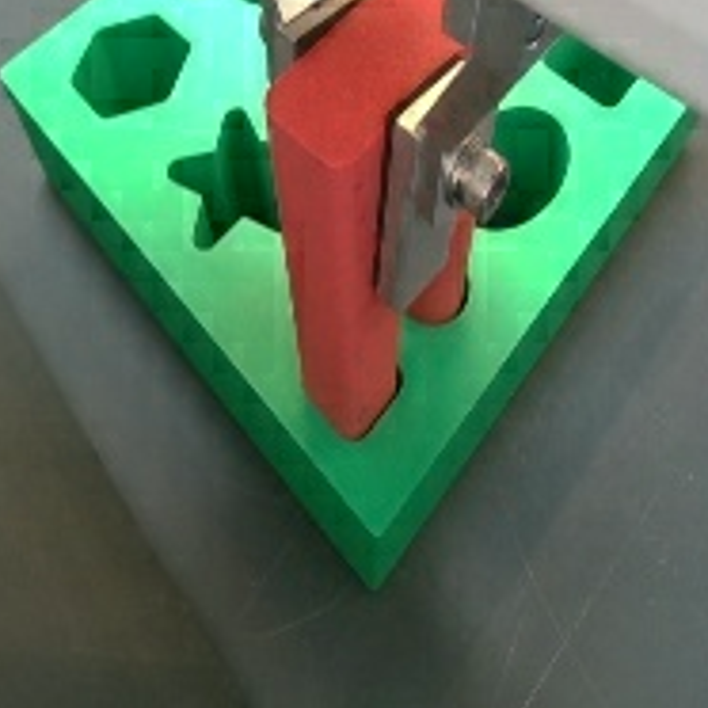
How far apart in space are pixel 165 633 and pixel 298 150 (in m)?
0.139

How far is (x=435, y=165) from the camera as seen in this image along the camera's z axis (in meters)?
0.111

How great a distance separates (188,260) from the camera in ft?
0.707

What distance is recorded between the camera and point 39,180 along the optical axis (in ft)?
0.974

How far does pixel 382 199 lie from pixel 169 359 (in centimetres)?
15.8

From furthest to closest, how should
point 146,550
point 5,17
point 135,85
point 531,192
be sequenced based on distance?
1. point 5,17
2. point 135,85
3. point 531,192
4. point 146,550

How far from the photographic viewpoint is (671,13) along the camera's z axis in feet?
0.209

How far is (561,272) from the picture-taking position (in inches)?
8.34

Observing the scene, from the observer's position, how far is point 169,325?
250 mm

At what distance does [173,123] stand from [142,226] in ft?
0.136

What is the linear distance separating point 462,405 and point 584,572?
0.243 ft

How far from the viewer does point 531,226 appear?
0.220m

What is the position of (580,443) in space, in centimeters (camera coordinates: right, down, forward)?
(8.9, 2.7, 24.0)

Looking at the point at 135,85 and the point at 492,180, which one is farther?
the point at 135,85

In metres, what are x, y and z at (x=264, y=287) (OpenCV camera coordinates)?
(-0.032, -0.018, 0.210)

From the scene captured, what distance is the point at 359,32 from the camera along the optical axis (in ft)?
0.414

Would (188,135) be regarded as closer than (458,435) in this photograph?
No

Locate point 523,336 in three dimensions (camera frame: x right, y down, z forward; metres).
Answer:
(0.057, -0.004, 0.203)

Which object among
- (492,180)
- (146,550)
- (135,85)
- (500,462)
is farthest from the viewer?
(135,85)

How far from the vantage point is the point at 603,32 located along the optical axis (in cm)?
6.9

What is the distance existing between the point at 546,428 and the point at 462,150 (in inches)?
6.07

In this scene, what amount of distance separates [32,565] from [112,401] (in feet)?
0.247
